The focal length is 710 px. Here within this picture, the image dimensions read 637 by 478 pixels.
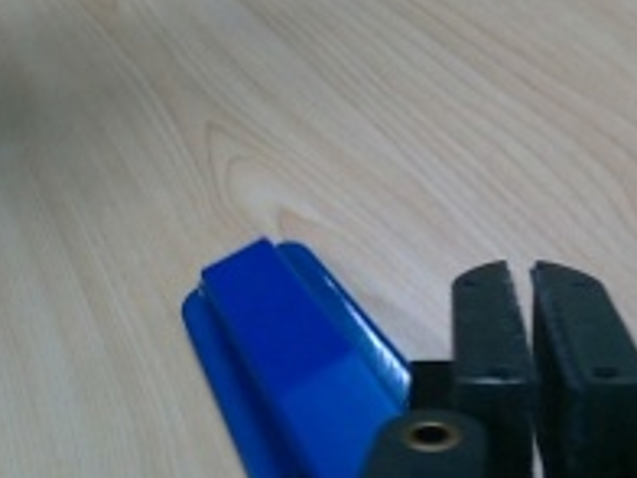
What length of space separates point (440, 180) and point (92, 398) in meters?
0.144

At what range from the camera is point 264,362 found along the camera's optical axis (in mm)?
170

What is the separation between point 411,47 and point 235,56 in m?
0.088

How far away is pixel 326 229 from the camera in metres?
0.270

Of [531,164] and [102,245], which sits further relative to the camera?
[102,245]

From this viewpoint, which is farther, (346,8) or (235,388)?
(346,8)

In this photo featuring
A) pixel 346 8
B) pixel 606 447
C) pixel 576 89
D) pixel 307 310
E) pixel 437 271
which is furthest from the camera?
pixel 346 8

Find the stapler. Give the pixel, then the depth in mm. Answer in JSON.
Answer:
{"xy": [294, 365], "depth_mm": 166}

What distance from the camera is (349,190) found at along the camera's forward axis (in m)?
0.282

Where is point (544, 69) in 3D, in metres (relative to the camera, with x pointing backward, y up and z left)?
(-0.303, 0.075, -0.100)

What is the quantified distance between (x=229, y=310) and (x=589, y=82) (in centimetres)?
18.8

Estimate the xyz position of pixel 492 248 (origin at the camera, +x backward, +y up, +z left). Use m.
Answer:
(-0.243, -0.003, -0.061)

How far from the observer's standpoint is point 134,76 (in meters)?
0.376

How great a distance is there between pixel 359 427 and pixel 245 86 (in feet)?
0.762

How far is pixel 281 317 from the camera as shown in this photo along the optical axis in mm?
183

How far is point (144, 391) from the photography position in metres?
0.242

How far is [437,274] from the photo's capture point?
0.794 feet

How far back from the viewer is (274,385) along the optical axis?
163 millimetres
